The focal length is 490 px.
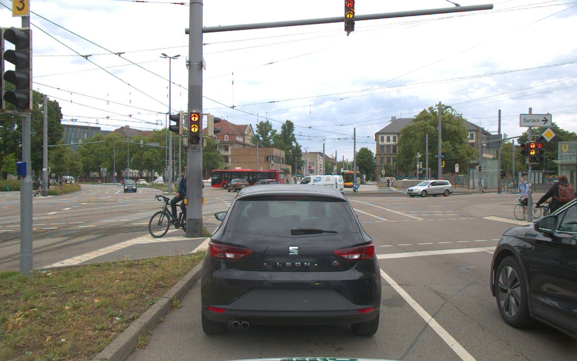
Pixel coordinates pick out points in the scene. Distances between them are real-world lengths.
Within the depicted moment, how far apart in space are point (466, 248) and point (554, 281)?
7.48 m

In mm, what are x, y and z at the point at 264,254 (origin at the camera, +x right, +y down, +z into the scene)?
(-247, 632, 4196)

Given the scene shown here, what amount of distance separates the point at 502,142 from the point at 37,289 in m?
52.8

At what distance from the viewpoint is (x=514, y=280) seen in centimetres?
531

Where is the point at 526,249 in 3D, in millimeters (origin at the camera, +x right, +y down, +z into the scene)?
(2417, 713, 5039)

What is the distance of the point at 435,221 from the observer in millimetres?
19695

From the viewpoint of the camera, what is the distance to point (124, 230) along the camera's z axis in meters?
15.5

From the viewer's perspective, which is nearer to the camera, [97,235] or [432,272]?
[432,272]

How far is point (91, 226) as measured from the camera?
671 inches

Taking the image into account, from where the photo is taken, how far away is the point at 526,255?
503 cm

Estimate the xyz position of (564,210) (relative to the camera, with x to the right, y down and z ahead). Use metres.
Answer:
(2.62, 0.30, 4.69)

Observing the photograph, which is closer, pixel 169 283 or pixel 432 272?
pixel 169 283

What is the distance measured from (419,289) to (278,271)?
3511 millimetres

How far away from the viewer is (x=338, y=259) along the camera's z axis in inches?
165

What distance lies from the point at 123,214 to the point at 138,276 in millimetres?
16873

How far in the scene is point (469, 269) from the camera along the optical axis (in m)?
8.80

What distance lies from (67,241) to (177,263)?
20.4 feet

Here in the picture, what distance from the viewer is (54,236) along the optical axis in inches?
545

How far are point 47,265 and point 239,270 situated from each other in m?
6.22

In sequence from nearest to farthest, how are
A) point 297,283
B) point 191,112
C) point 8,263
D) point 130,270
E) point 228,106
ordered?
point 297,283 → point 130,270 → point 8,263 → point 191,112 → point 228,106

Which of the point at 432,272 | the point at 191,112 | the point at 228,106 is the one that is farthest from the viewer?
the point at 228,106

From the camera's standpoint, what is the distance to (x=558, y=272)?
4433 mm

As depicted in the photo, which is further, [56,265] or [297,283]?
[56,265]
